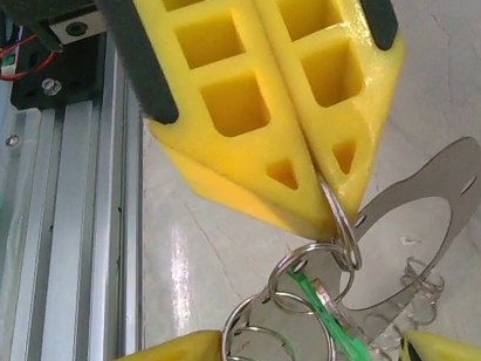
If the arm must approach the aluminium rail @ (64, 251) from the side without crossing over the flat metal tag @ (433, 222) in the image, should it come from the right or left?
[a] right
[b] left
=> b
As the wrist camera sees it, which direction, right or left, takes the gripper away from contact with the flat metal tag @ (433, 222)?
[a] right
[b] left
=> b
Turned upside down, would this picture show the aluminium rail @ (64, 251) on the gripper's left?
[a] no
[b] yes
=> a
